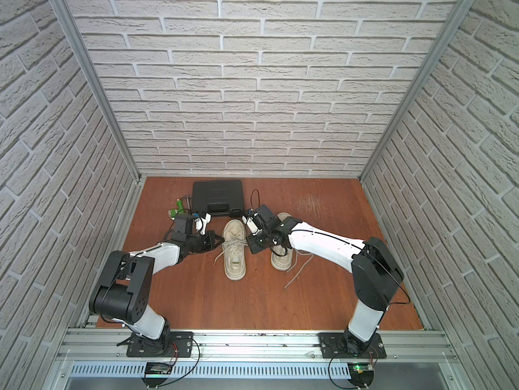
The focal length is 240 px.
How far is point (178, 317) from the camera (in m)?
0.811
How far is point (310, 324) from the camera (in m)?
0.802
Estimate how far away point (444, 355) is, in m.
0.747
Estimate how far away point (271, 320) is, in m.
0.809
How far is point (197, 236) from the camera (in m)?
0.824
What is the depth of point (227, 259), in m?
0.894
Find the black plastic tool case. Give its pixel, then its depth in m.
(222, 196), 1.101 m
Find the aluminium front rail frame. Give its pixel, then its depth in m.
(422, 362), 0.753 m
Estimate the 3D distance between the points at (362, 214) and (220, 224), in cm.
65.5
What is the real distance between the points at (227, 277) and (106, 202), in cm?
59.5
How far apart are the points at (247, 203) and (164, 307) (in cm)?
55.2
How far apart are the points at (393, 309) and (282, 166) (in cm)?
75.4
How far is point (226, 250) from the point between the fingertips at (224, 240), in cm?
3.8
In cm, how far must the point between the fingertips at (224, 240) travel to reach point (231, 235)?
5.2
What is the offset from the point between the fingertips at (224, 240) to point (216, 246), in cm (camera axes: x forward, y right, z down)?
-5.8, -2.5, 1.0
